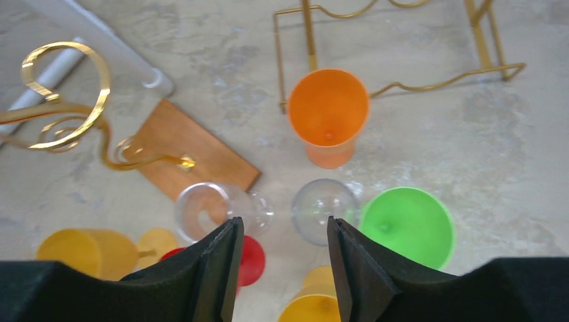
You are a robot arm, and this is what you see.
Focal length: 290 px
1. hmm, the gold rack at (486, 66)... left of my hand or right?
My answer: right.
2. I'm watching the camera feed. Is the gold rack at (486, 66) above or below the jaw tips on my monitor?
The gold rack at (486, 66) appears above the jaw tips in the photo.
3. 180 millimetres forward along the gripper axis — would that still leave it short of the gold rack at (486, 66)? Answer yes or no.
yes
